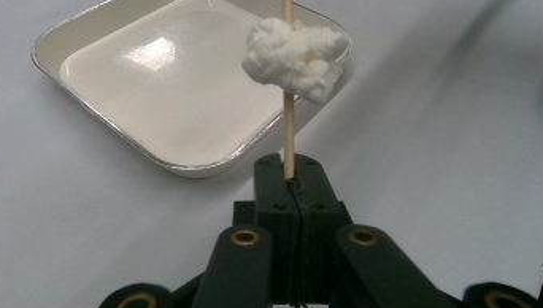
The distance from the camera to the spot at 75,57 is 8.4 inches.
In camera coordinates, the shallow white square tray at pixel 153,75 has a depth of 8.2 inches.
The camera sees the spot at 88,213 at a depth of 6.0 inches.
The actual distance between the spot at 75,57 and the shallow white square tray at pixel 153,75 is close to 2.1 inches.
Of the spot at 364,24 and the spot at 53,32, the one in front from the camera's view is the spot at 53,32.
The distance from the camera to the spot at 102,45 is 8.8 inches.
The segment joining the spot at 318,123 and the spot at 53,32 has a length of 6.6 inches.
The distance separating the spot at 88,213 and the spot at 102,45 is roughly 4.9 inches.
